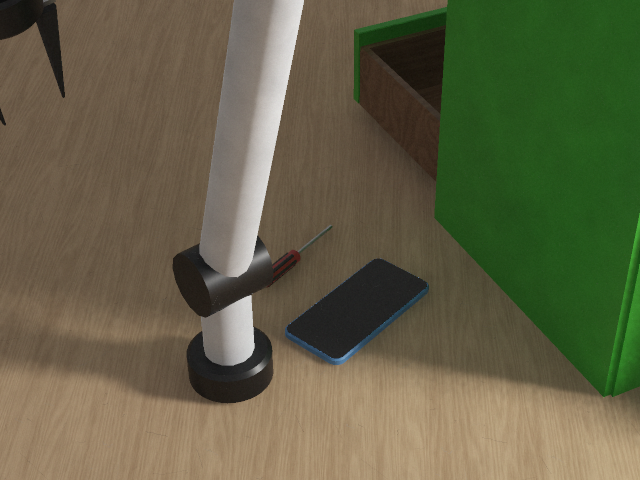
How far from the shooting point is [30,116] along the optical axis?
4.736 feet

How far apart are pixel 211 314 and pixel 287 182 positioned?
1.185 ft

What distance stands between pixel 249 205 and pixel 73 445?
0.928 ft

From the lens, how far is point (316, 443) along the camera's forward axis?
1.020 meters

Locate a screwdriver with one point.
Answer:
[292, 258]

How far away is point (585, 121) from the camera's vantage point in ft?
3.159

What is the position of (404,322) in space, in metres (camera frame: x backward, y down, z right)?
(-1.141, 0.080, 0.082)

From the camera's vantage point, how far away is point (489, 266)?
1188mm

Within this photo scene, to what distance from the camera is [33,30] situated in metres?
1.618

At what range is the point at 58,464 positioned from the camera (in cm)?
100.4

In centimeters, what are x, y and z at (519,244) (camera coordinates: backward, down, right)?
(-112.0, 0.4, 19.0)

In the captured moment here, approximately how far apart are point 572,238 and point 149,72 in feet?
2.288

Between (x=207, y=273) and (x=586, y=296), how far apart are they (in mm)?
336

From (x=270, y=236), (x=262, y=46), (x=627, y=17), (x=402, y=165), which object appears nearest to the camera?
(x=262, y=46)

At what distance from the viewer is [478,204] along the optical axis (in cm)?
117.2

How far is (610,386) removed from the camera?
105.4 cm

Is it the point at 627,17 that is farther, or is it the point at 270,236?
the point at 270,236
